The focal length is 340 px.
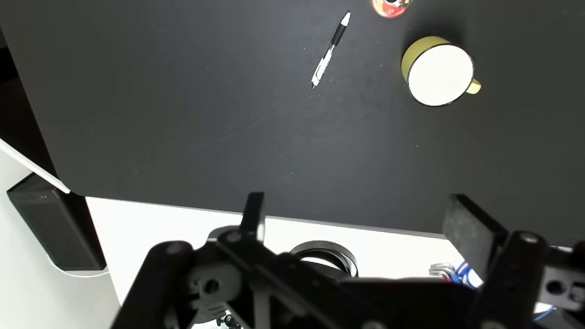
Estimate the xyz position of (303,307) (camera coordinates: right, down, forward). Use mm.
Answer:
(2, 33, 79)

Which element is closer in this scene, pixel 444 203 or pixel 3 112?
pixel 444 203

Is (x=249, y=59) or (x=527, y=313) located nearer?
(x=527, y=313)

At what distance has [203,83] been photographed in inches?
24.90

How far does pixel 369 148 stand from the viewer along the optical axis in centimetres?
67.5

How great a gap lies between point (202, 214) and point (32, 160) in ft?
2.21

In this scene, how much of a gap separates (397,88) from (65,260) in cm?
147.7

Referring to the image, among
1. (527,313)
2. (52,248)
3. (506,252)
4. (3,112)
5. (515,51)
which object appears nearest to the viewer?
(527,313)

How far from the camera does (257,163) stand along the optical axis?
0.72 m

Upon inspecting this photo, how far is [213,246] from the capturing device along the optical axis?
0.12 meters

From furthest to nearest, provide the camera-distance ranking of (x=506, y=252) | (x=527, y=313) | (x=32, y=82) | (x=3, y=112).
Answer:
1. (x=3, y=112)
2. (x=32, y=82)
3. (x=506, y=252)
4. (x=527, y=313)

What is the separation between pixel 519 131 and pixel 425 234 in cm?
29.4

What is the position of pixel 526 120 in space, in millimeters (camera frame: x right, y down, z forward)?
(428, -85, 618)

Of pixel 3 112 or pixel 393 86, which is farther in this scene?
pixel 3 112

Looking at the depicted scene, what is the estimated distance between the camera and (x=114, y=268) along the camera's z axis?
0.96 m

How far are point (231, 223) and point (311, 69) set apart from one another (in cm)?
42.6

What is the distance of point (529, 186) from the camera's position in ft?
2.27

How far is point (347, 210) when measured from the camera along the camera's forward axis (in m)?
0.76

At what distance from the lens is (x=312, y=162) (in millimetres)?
703

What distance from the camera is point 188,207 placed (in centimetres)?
80.1

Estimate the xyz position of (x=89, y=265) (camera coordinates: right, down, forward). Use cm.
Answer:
(-84.5, 41.0, 138.9)

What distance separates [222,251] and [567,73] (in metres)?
0.69

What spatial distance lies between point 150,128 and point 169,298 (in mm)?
672
